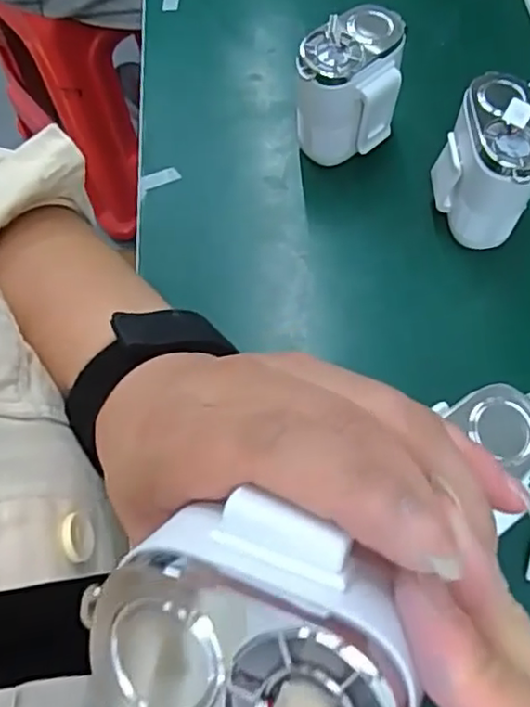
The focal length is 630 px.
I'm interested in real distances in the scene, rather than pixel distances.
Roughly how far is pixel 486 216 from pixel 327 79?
11.6 centimetres

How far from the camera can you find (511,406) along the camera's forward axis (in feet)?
0.820

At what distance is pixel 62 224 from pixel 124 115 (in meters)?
0.792

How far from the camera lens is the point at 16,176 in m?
0.292

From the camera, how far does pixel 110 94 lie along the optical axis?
993 millimetres

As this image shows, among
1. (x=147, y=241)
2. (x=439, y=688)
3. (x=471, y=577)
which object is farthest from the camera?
(x=147, y=241)

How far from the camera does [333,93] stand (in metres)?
0.331

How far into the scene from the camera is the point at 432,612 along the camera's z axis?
127 mm

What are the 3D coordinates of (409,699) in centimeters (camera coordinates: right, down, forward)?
(2.8, 6.3, 12.7)

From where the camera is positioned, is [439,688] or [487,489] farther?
[487,489]

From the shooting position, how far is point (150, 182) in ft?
1.299

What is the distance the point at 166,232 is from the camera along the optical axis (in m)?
0.387

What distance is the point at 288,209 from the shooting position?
383mm

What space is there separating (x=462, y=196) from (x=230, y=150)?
6.24 inches

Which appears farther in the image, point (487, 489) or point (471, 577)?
point (487, 489)

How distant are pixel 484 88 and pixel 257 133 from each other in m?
0.156

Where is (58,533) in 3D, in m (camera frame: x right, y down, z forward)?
(-0.063, 0.053, 0.214)

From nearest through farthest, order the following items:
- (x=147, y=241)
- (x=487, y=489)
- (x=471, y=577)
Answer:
(x=471, y=577), (x=487, y=489), (x=147, y=241)

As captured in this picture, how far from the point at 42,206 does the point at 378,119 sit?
19.6 cm

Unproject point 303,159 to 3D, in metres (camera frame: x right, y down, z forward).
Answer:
(0.025, -0.130, 0.403)

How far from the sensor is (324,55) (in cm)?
32.5

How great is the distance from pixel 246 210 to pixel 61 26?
703mm

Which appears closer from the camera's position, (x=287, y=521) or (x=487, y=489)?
(x=287, y=521)
